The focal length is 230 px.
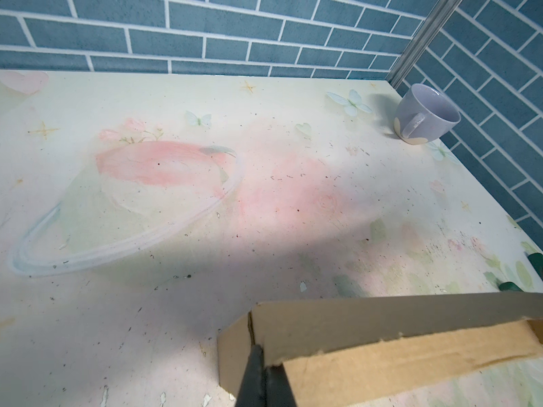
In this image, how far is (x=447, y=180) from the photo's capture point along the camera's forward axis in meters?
0.52

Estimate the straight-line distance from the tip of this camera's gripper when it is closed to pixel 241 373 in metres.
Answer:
0.05

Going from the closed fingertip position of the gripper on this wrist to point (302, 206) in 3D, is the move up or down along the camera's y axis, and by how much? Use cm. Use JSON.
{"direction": "up", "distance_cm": 5.1}

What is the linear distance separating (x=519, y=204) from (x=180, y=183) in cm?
74.3

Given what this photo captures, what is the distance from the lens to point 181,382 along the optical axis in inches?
7.58

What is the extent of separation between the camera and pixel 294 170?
38.6cm

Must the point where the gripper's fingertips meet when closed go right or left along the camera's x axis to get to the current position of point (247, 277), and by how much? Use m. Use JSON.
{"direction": "left", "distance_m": 0.024}

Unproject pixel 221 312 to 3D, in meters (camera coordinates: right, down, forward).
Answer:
(-0.053, 0.110, 0.234)

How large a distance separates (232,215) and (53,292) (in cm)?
19.3

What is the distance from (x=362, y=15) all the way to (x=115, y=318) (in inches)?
27.26

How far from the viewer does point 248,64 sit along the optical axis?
0.51m

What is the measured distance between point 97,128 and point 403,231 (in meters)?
0.49

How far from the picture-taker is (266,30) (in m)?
0.47

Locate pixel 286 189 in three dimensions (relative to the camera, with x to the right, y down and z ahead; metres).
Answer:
(0.022, -0.018, 0.358)

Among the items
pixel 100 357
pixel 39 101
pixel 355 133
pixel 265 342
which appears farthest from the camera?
pixel 355 133

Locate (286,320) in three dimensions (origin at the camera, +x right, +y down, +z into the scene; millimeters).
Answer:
(6, 48, 97)

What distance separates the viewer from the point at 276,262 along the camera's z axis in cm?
28.5

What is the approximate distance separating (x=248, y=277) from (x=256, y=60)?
44.4cm

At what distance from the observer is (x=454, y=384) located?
0.27m

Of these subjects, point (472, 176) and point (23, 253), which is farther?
point (472, 176)

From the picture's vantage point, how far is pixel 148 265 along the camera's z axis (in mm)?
237

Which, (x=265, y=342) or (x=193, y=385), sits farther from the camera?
(x=193, y=385)

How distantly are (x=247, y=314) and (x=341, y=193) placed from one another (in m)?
0.32

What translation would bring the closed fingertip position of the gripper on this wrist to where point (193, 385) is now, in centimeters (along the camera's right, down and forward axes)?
(-6.6, 9.7, 10.4)

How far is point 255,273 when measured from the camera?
0.27m

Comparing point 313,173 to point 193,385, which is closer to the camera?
point 193,385

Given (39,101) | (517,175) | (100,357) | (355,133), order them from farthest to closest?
(517,175) > (355,133) > (39,101) > (100,357)
